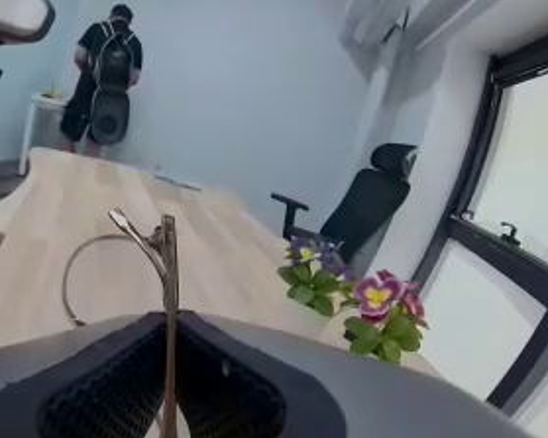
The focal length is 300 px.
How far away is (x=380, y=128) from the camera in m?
2.150

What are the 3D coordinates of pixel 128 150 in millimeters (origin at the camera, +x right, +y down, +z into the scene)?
(-1469, -697, 2743)

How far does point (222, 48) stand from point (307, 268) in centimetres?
262.7

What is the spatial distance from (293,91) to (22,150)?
2563 mm

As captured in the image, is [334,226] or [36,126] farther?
[36,126]

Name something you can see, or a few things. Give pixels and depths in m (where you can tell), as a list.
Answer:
- table (44, 230): 0.389 m
- glasses (171, 281)

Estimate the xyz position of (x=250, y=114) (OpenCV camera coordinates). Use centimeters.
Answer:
(-17.9, -92.3, 257.9)

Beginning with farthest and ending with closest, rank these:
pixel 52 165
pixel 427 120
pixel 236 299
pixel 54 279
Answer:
pixel 427 120
pixel 52 165
pixel 236 299
pixel 54 279

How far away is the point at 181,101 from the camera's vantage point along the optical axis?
2.573m

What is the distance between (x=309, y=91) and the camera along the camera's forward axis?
2501 mm

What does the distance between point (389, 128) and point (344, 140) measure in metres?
0.466

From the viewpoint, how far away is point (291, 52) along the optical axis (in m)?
2.420

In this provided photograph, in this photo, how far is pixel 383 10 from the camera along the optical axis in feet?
5.405

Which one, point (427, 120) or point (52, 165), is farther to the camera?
point (427, 120)

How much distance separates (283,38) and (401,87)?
3.527 feet

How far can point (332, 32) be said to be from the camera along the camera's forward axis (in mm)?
2360

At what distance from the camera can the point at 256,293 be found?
1.726ft

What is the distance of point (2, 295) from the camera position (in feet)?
0.795
